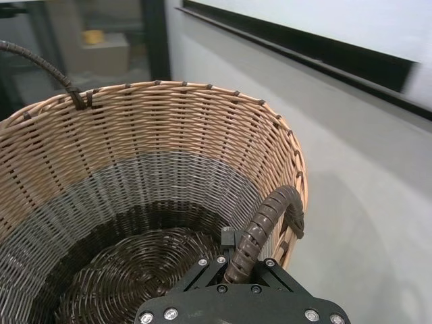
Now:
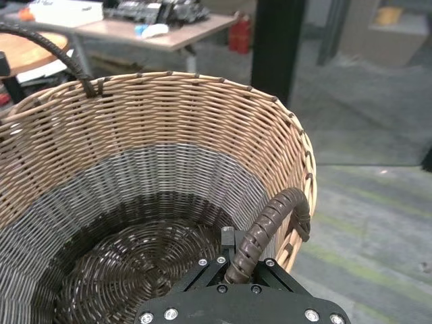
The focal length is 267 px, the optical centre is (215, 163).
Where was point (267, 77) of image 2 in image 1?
hidden
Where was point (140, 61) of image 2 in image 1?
hidden
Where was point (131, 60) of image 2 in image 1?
hidden
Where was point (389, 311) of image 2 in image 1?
out of view
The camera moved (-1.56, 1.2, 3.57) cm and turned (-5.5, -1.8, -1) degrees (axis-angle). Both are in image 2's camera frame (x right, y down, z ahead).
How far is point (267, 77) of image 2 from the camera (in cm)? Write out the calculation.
Match in image 1: hidden, so can't triangulate
Depth ≈ 177.4 cm
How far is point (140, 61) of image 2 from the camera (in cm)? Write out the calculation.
Match in image 1: hidden, so can't triangulate
Depth ≈ 270.2 cm
